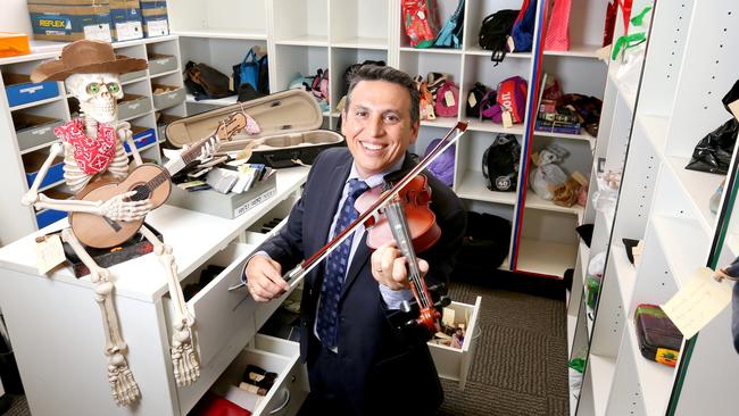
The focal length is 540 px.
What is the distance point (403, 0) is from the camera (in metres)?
2.82

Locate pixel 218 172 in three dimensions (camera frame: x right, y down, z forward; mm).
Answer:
(-514, -122, 1841)

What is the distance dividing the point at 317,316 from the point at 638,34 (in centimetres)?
154

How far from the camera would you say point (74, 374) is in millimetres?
1569

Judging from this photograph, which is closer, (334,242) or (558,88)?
(334,242)

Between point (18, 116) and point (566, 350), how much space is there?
314 cm

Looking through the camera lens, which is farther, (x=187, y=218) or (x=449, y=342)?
(x=449, y=342)

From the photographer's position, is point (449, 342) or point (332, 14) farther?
point (332, 14)

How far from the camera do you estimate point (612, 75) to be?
2.16 meters

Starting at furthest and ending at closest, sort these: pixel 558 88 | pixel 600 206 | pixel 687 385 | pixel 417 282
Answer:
pixel 558 88, pixel 600 206, pixel 417 282, pixel 687 385

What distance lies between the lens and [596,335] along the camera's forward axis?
1866 millimetres

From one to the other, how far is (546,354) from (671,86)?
4.95ft

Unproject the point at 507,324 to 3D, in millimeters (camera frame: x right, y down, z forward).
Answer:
(723, 610, 2822)

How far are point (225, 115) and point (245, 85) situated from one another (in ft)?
3.79

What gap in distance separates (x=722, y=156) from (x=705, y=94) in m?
0.16

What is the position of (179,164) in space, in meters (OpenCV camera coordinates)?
(-0.58, -0.13, 1.65)

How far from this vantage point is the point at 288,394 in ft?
5.98

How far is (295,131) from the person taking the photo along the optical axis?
8.60 ft

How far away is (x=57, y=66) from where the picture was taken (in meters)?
1.40

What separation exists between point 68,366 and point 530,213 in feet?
8.92

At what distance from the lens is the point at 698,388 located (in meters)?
0.95

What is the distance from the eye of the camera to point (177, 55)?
3715mm

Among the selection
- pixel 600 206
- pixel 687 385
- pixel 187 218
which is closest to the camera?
pixel 687 385
